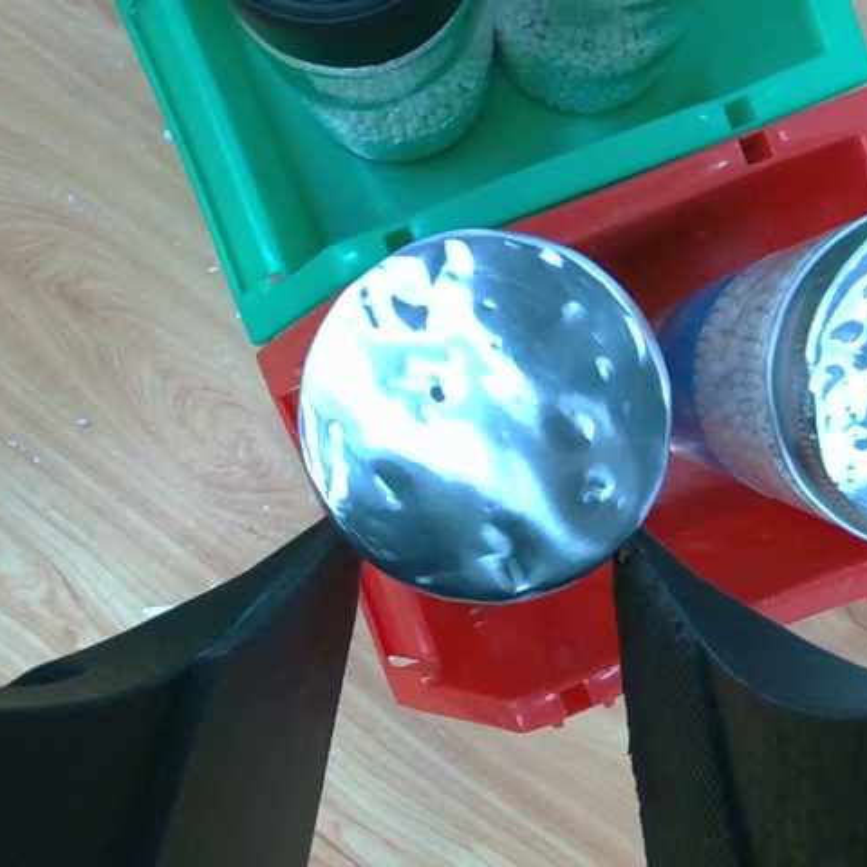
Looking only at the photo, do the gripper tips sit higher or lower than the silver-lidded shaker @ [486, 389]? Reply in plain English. The gripper tips are lower in the photo.
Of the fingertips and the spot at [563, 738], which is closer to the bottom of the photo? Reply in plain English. The spot at [563, 738] is closer to the bottom edge than the fingertips.
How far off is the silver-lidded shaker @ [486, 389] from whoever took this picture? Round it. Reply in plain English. Measured from the camera, the silver-lidded shaker @ [486, 389] is 11 centimeters away.
